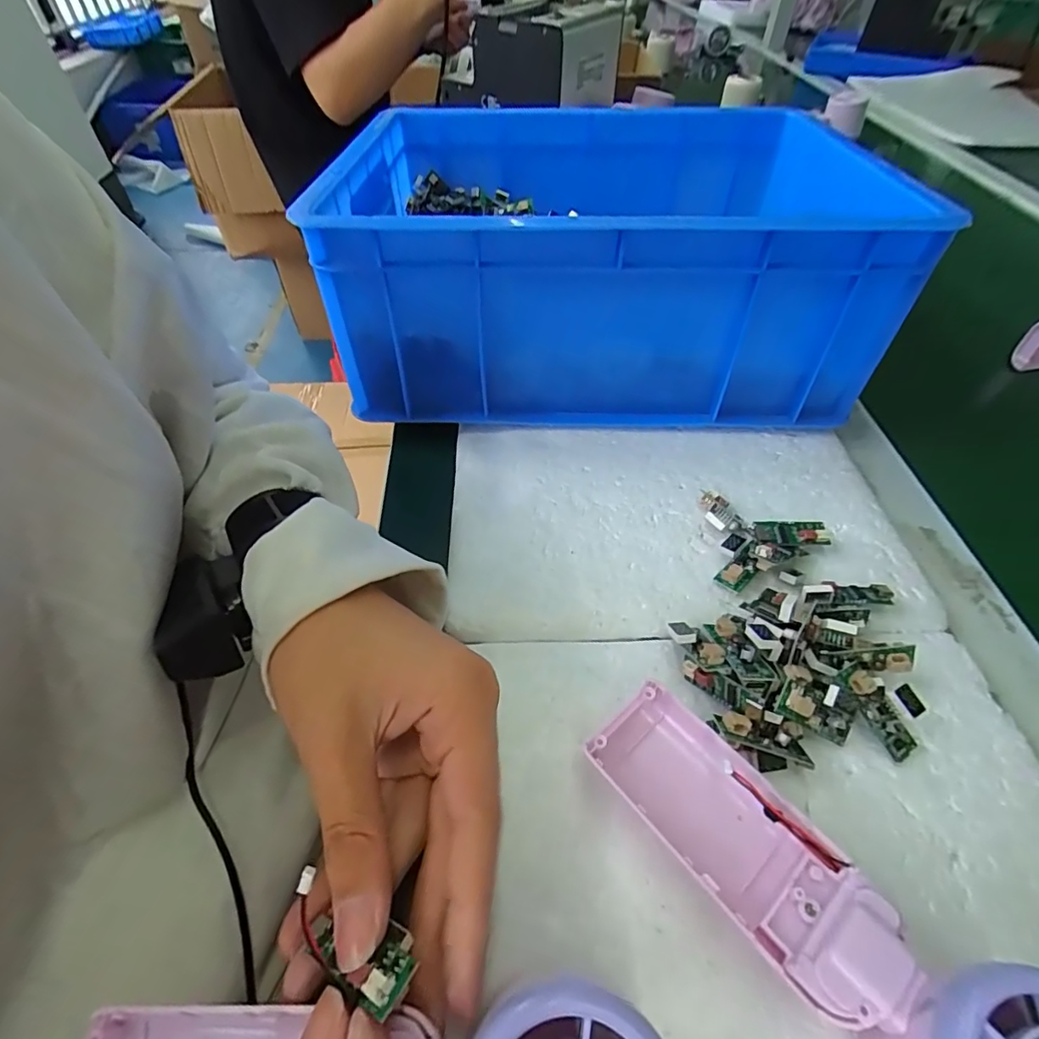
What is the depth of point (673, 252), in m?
0.315
